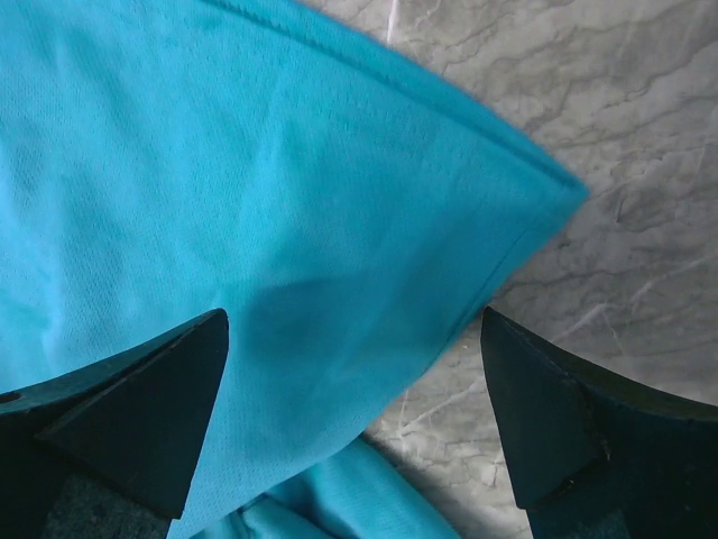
the teal t-shirt near (224, 168) camera distance: 157 mm.
pixel (654, 33) depth: 111 mm.
camera-to-pixel (88, 446) distance: 76 mm.
measured distance pixel (102, 453) to the teal t-shirt near (224, 168): 104 mm.
far object pixel (102, 453) vs pixel (402, 403): Pixel (402, 403).
